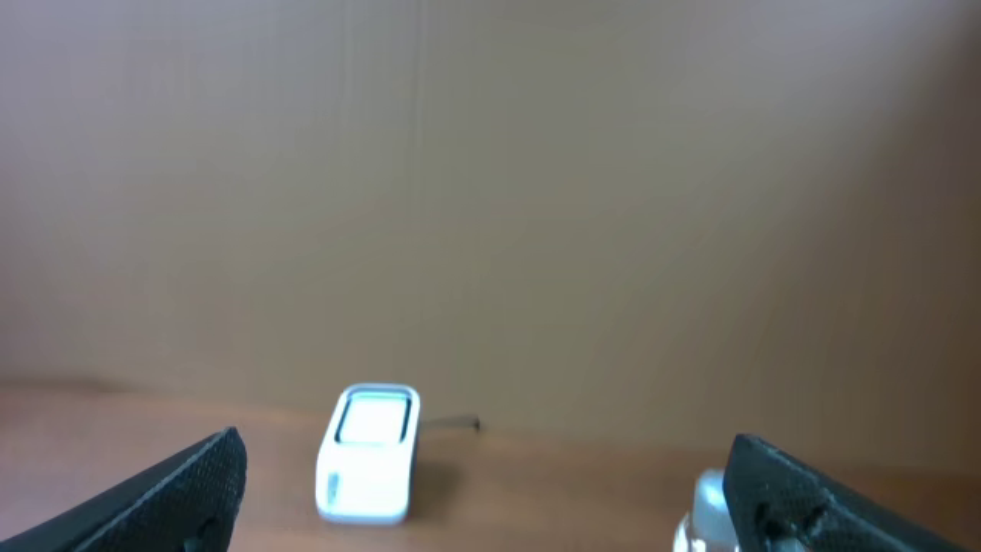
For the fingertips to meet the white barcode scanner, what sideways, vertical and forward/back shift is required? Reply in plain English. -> 11.6 centimeters left, 28.4 centimeters down and 28.3 centimeters forward in the hand's frame.
